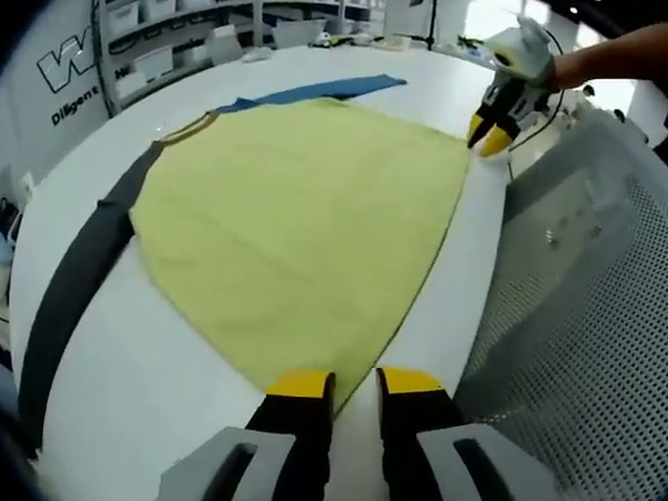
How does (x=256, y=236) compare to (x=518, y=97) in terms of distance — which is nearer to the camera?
(x=256, y=236)

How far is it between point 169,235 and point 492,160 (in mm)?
387

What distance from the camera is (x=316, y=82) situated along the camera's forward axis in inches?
19.21

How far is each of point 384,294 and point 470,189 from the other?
163 millimetres

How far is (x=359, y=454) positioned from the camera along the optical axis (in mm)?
101

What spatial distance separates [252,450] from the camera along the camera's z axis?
51 millimetres

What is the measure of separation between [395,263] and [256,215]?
11.9cm

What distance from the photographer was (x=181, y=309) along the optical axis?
15.2 cm

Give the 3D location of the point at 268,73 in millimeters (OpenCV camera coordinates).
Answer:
(-202, -505, 587)

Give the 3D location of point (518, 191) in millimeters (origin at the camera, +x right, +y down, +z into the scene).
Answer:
(214, -71, 235)

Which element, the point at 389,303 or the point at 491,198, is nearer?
the point at 389,303

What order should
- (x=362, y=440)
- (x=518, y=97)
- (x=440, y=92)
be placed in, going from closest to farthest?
(x=362, y=440) → (x=518, y=97) → (x=440, y=92)

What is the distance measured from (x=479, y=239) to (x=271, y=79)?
0.614 metres

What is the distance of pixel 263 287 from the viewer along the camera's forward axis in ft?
0.540

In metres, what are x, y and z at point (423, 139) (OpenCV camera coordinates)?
(0.117, -0.148, 0.301)

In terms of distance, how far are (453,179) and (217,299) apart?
251 mm

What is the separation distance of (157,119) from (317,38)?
1067 mm

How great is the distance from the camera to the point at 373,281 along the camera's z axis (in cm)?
16.8

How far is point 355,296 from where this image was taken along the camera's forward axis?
161 millimetres

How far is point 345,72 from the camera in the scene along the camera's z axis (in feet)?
1.850

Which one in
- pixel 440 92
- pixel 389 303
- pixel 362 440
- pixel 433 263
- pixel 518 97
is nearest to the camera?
pixel 362 440

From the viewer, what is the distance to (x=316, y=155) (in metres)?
0.266
